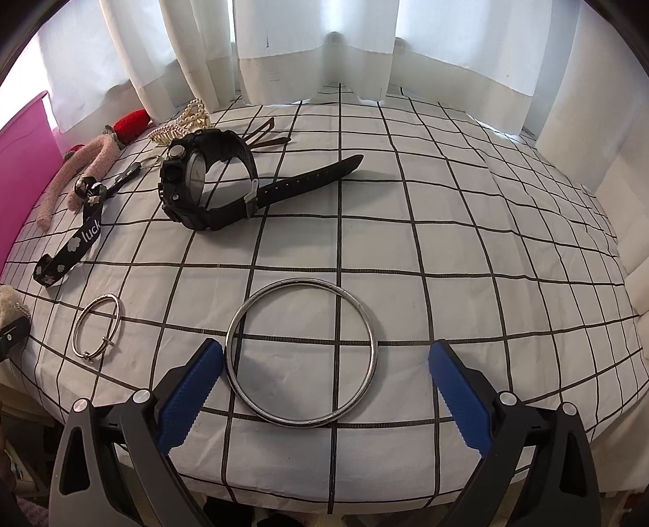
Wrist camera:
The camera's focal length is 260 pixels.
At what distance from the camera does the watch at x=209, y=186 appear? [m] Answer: 0.179 m
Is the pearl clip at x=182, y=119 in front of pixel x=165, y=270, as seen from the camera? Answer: No
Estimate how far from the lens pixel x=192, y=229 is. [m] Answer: 0.150 m
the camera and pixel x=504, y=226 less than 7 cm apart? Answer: No
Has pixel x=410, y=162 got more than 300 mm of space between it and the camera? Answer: No
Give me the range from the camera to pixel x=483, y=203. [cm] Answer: 16.7 cm
